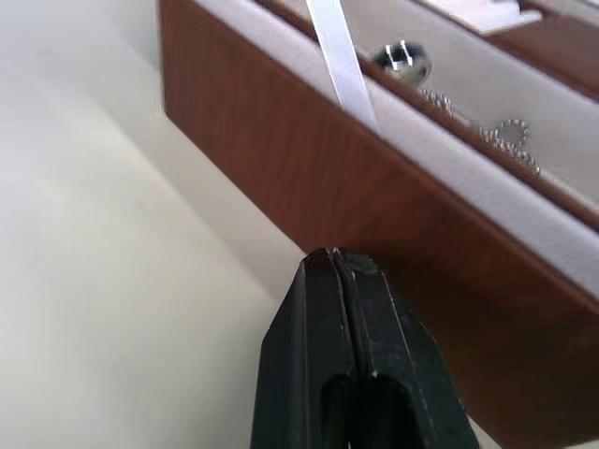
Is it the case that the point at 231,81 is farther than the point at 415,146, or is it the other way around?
the point at 231,81

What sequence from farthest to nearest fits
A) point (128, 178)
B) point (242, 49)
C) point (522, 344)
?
1. point (128, 178)
2. point (242, 49)
3. point (522, 344)

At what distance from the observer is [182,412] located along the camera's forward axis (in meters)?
0.081

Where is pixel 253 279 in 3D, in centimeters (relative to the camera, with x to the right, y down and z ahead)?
(-1.4, 1.7, 11.0)

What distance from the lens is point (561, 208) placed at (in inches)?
2.72

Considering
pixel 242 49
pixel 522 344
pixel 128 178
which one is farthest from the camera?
pixel 128 178

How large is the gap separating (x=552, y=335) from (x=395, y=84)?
58 millimetres

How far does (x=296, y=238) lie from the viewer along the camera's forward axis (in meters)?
0.116

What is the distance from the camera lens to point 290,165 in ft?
0.323

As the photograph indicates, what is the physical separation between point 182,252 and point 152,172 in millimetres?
37

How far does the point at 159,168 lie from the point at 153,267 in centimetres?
4.3

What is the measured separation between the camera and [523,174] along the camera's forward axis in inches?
2.87

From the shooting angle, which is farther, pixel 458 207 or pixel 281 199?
pixel 281 199

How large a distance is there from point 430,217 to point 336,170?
0.079 feet

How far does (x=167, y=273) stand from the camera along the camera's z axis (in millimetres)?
105

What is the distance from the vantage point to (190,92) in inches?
5.11

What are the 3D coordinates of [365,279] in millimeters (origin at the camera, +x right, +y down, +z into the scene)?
(13, 12, 77)

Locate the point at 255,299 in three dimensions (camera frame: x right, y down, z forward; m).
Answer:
(-0.013, 0.022, 0.105)

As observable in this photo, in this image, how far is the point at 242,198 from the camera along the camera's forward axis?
13.1 cm

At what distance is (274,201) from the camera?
11.5 cm

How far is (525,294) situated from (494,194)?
20mm

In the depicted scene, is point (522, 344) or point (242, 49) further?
point (242, 49)

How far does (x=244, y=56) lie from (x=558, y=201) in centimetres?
8.2
